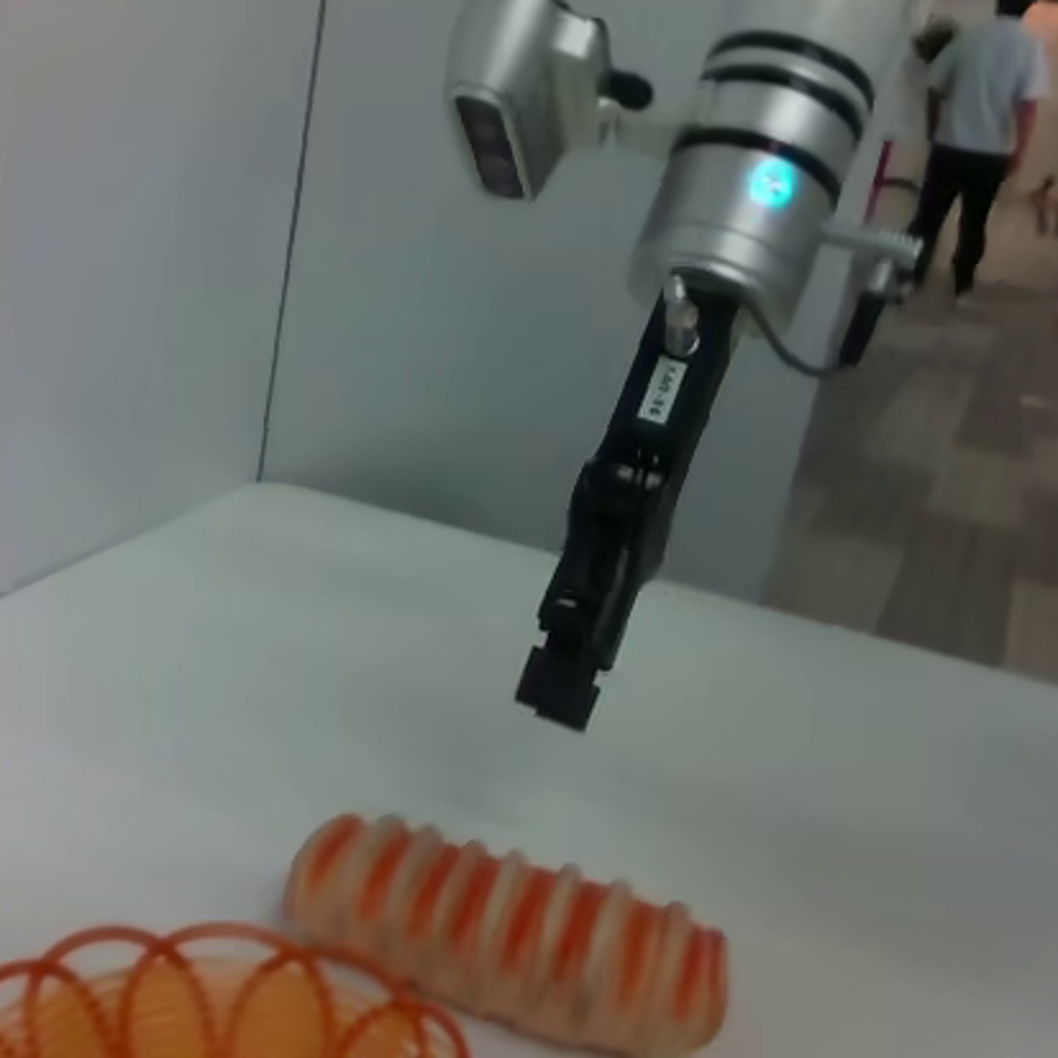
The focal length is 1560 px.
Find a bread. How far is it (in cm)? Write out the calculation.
Pixel: (511, 931)
Opposite edges: (292, 865), (727, 1010)
Size in pixels = sqrt((727 - 292)^2 + (1010 - 865)^2) = 459 px
Actual size: about 13.7 cm
Distance from the camera = focal length * actual size / size in pixels = 1560 * 13.7 / 459 = 46.6 cm
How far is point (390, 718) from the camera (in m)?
0.671
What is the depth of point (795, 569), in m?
3.040
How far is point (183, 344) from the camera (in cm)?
83.0
